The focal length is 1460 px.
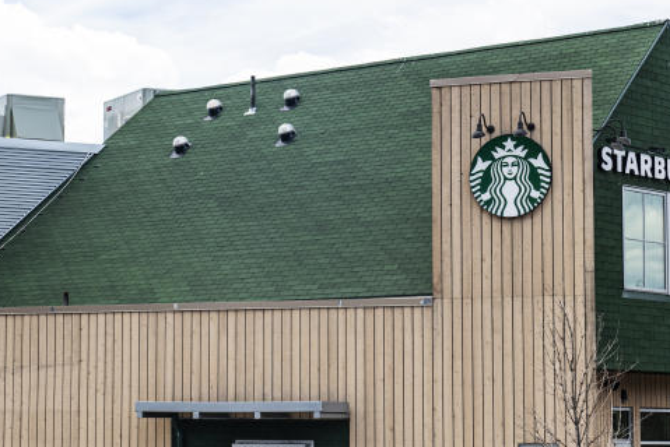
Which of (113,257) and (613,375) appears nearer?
(613,375)

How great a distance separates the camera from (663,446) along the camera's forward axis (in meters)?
26.0

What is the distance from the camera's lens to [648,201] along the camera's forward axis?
23975 mm

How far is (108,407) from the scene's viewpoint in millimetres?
23776

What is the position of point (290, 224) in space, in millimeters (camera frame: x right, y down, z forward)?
(-834, 13, 27091)

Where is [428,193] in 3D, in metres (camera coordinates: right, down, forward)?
(1.66, -0.53, 26.01)

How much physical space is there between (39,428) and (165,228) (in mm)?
5867

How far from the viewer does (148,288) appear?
27.0 metres

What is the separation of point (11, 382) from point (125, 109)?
1269cm

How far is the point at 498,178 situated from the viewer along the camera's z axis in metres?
21.9

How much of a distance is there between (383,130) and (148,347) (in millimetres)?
7178

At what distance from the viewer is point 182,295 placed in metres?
26.5

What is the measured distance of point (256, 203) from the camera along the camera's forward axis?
1109 inches

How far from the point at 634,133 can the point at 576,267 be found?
11.9 ft

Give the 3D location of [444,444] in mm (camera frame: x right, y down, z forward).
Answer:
(1616, 3293, 21772)

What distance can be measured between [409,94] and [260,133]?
132 inches

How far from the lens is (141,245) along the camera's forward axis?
28424 mm

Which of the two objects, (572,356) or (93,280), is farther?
(93,280)

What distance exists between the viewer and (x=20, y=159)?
31707mm

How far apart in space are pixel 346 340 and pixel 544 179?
391 centimetres

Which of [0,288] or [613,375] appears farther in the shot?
[0,288]
